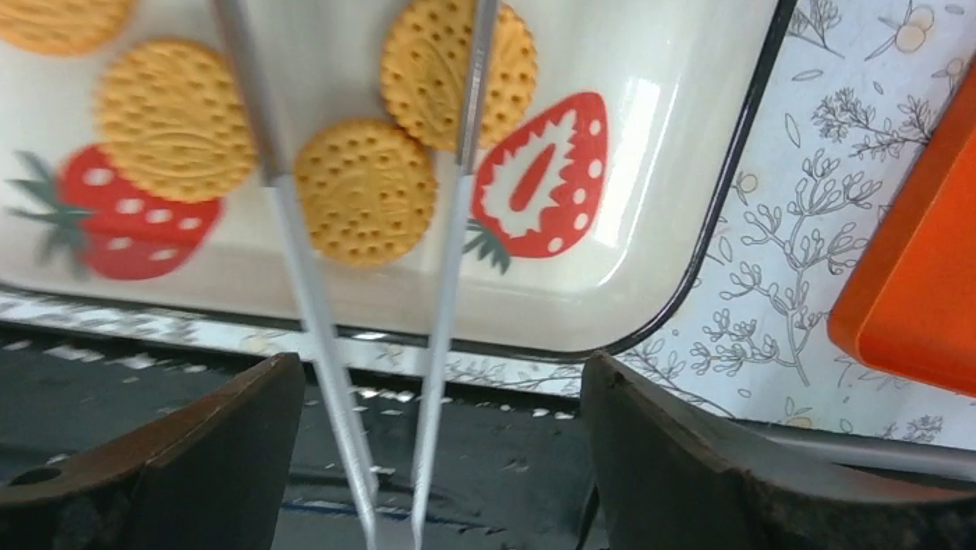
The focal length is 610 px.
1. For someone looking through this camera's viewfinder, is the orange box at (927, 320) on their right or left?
Right
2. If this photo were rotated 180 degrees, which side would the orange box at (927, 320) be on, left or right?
Left
